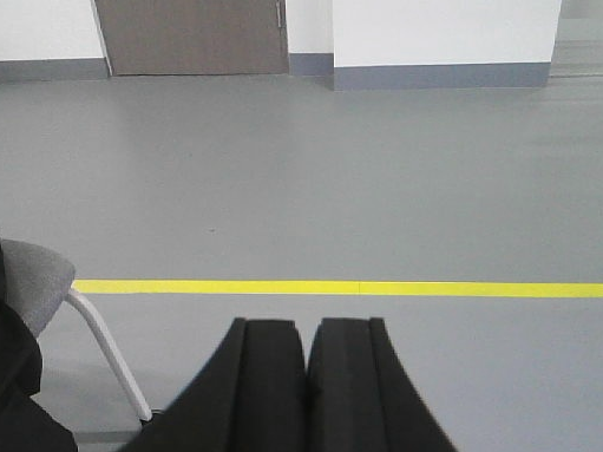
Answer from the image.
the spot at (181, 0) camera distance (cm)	275.2
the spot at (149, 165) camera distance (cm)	214.0
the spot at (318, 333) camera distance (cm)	11.7
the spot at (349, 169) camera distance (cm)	203.4
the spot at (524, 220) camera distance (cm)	171.1
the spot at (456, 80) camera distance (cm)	260.2
